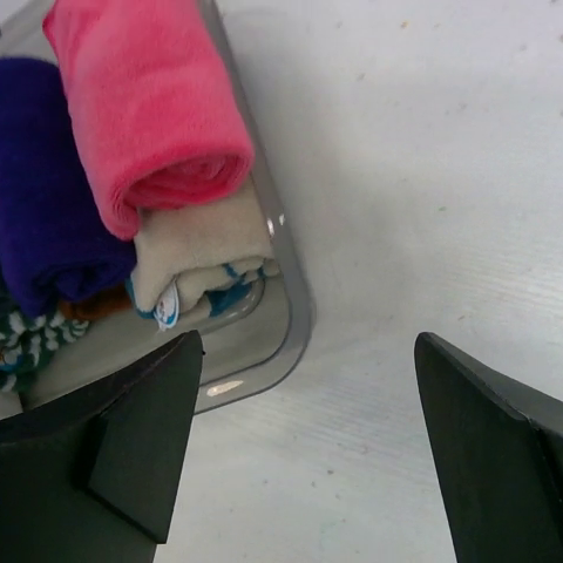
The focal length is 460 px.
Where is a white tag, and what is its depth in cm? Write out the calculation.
Pixel: (168, 305)
Endpoints: (166, 287), (166, 329)
Span in pixels = 329 - 287 = 42 px
Actual span ≈ 2.8 cm
Depth = focal length × actual span / span in pixels = 460 × 2.8 / 42 = 30.7 cm
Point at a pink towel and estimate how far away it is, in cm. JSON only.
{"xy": [163, 141], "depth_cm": 21.5}
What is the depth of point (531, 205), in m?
0.276
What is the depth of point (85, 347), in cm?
39.5
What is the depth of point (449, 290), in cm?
29.0
